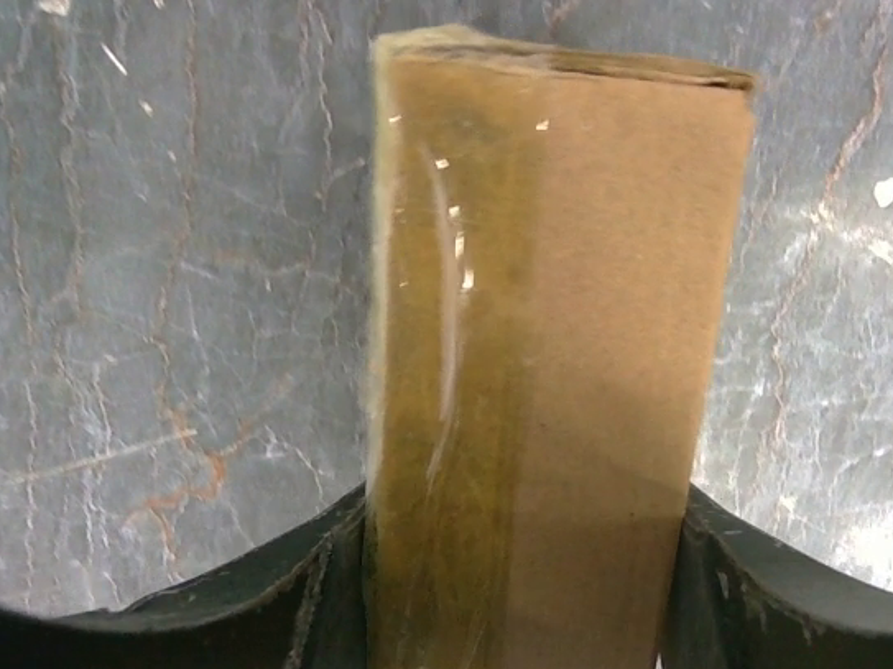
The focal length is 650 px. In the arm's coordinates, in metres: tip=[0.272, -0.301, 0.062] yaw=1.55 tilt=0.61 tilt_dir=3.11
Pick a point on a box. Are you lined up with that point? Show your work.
Box: at (558, 188)
Where the gripper would land if lowered vertically: (522, 480)
Error right in the image ≈ 0.005 m
Error up in the image ≈ 0.062 m
Image right, in the arm's axes = (cos(yaw), sin(yaw)) = (cos(1.55), sin(1.55)) = (0.021, 1.000)
Image up, in the arm's axes = (-sin(yaw), cos(yaw)) = (-1.000, 0.021)
Move = error right × image right + error up × image up = 0.005 × (0.021, 1.000) + 0.062 × (-1.000, 0.021) = (-0.062, 0.006) m
Target = tip + move = (0.272, -0.301) + (-0.062, 0.006) = (0.210, -0.295) m
Length of the move = √((-0.062)² + 0.006²) = 0.062 m
Lined up (within 0.02 m)? 0.062 ≥ 0.02, so no
